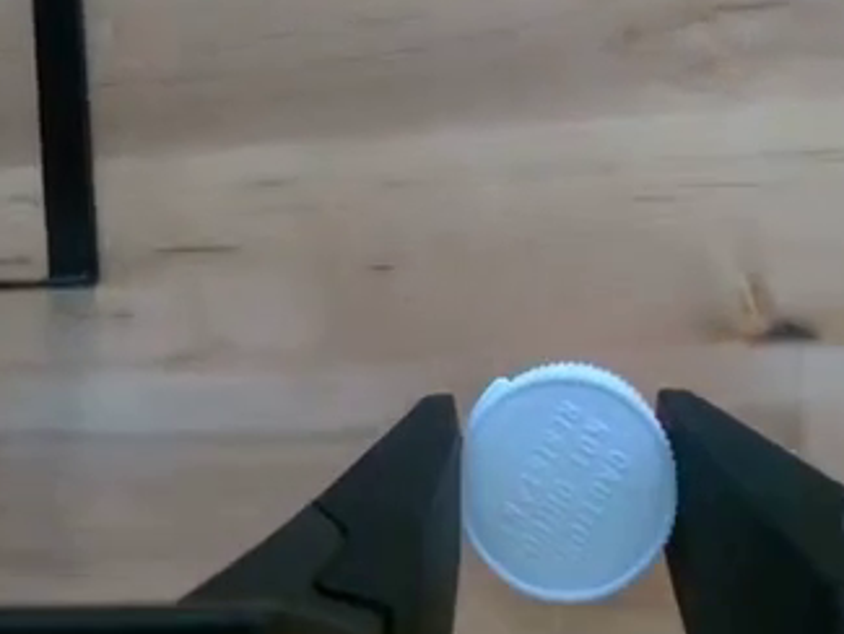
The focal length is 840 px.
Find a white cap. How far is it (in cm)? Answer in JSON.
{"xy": [567, 463], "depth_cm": 9.6}
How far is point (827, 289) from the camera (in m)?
0.16
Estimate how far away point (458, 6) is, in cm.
17.3
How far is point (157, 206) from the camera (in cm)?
18.1
